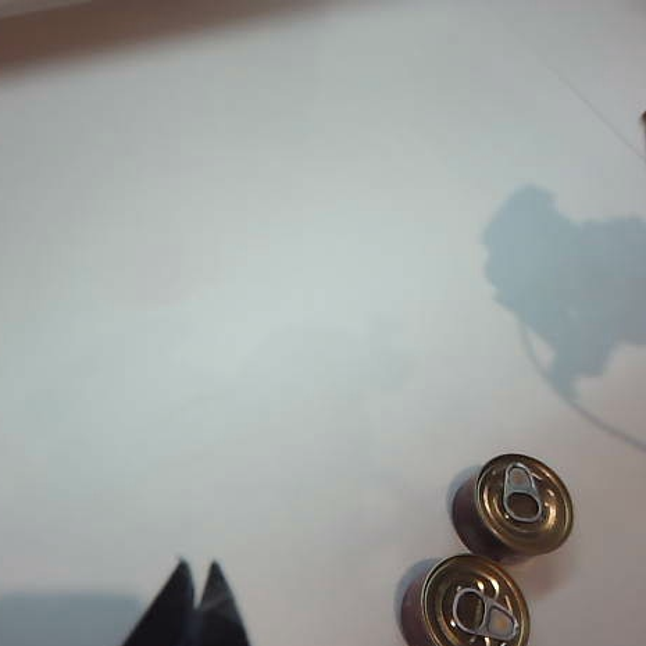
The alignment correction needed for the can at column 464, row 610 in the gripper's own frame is 10.8 centimetres right and 18.8 centimetres down.
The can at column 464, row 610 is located 25.8 centimetres from the end effector's fingertips.
